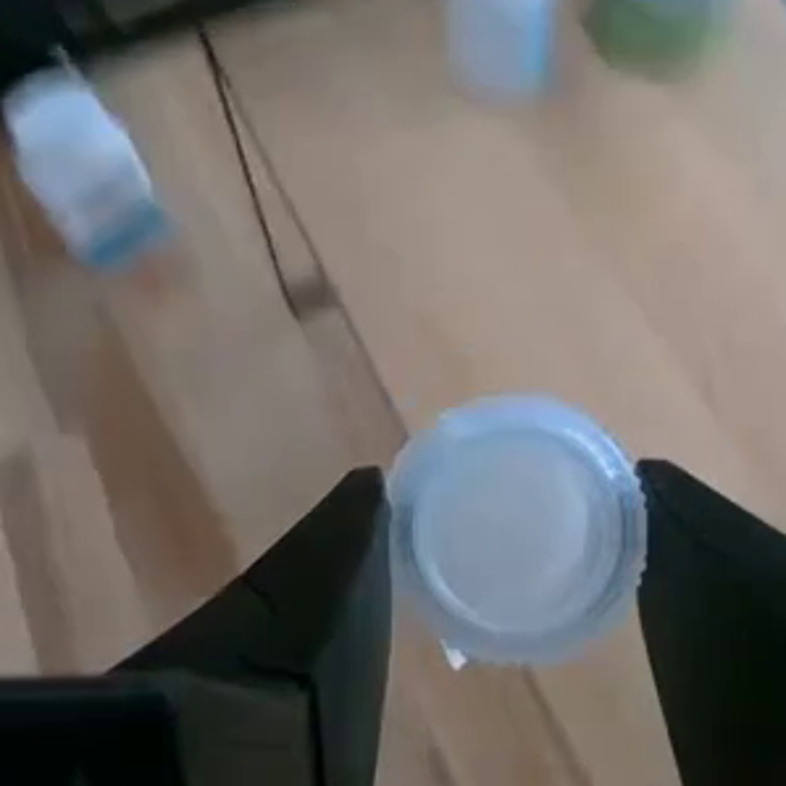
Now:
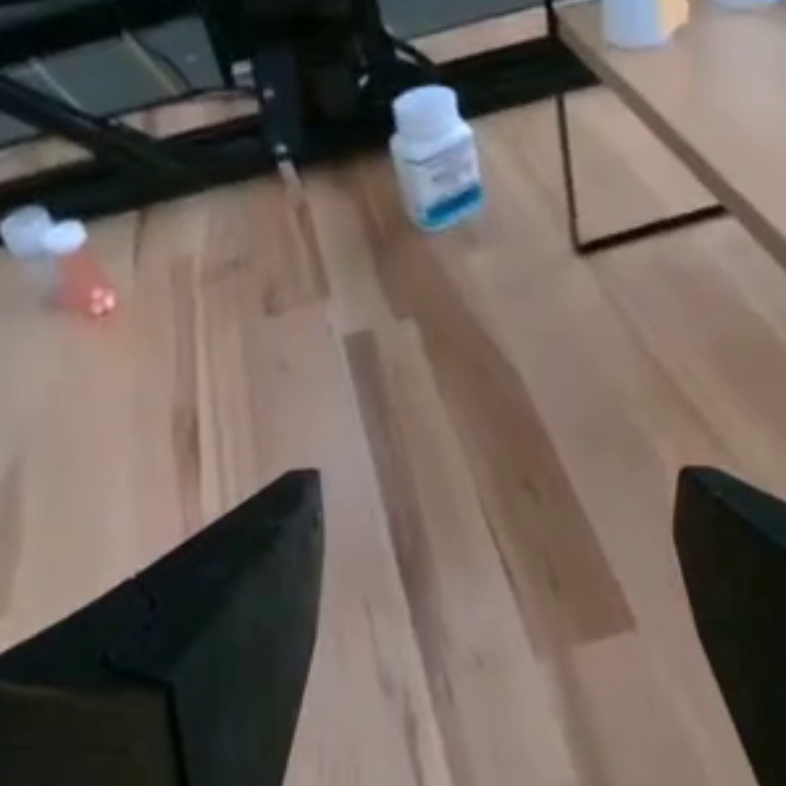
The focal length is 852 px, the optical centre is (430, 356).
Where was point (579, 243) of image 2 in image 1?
[290, 294]
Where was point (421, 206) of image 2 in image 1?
[79, 241]
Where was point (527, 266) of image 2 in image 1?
[229, 335]
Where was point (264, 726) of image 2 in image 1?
on the gripper
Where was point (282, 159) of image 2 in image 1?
out of view
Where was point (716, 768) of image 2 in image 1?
out of view
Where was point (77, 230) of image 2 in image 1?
out of view
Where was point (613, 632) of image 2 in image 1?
out of view
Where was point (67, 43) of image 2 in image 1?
out of view
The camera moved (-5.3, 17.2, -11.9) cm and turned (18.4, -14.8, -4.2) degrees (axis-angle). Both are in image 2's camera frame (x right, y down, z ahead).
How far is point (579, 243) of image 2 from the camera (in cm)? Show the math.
Same point in image 1: (290, 294)
Lens distortion: small
Without the rotation = (290, 294) rotated by (-18.4, 14.8, 4.2) degrees = (507, 571)
Shift in y = 571 − 243 = 328 px
Pixels from centre = 571 − 356 = 215 px
Depth = (focal length × move down − pixels from centre × move ahead) ÷ shift = (852 × 17.2 − 215 × (-11.9)) ÷ 328 = (14654.4 − (-2558.5)) ÷ 328 = 17212.9 ÷ 328 = 52.5 cm
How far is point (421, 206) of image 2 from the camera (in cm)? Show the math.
Same point in image 1: (79, 241)
Lens distortion: small
Without the rotation = (79, 241) rotated by (-18.4, 14.8, 4.2) degrees = (316, 501)
Shift in y = 501 − 206 = 295 px
Pixels from centre = 501 − 356 = 145 px
Depth = (focal length × move down − pixels from centre × move ahead) ÷ shift = (852 × 17.2 − 145 × (-11.9)) ÷ 295 = (14654.4 − (-1725.5)) ÷ 295 = 16379.9 ÷ 295 = 55.5 cm
